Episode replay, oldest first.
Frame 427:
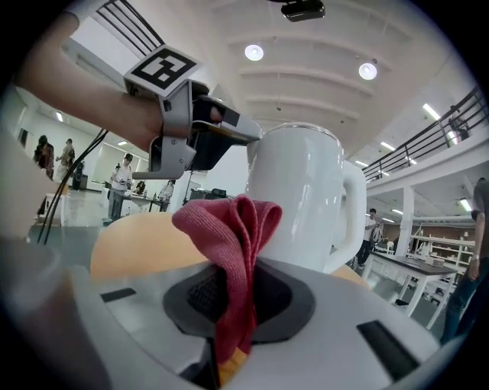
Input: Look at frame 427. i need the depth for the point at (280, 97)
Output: ~4.22 m
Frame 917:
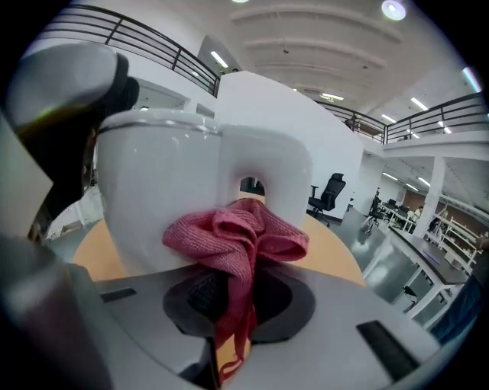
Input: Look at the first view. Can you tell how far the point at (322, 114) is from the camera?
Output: ~4.22 m
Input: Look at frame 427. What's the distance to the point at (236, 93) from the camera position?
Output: ~3.92 m
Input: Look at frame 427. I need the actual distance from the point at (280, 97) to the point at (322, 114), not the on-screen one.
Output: ~2.23 m
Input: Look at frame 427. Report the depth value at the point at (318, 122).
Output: ~4.78 m
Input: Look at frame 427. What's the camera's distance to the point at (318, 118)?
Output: ~4.53 m
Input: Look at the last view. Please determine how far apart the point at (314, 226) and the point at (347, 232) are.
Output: ~2.67 m
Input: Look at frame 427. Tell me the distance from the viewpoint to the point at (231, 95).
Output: ~3.76 m
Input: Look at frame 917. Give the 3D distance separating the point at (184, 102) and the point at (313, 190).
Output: ~3.82 m
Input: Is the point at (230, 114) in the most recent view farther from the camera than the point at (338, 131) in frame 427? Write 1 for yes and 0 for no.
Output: 0
